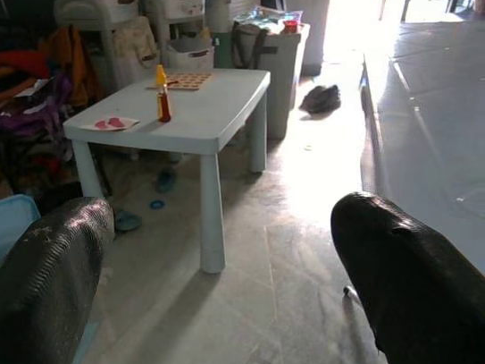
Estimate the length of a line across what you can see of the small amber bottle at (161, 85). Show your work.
True size ≈ 15.5 cm
Edge pixels: (160, 64), (165, 121)
Size in pixels = sqrt((165 - 160)^2 + (121 - 64)^2) = 57 px
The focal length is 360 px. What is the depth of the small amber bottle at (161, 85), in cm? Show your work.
Depth = focal length * true size / size in pixels = 360 * 15.5 / 57 = 97.9 cm
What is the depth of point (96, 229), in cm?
8.9
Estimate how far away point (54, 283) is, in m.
0.07
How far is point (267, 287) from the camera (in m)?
1.10
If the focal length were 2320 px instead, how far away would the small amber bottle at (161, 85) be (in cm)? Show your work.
Depth = focal length * true size / size in pixels = 2320 * 15.5 / 57 = 630.9 cm
